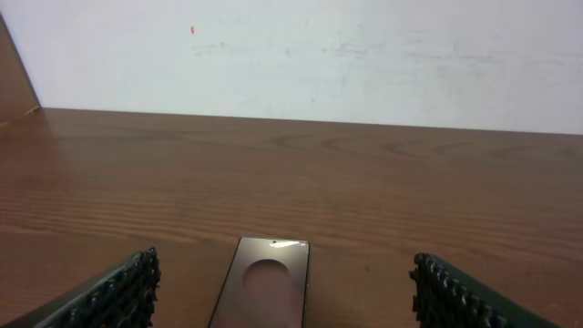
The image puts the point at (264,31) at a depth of 531 millimeters.
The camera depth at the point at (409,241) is 333 millimeters.
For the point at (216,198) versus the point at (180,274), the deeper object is the point at (216,198).
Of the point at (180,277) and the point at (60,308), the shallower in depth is the point at (60,308).
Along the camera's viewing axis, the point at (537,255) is 322 millimeters out.
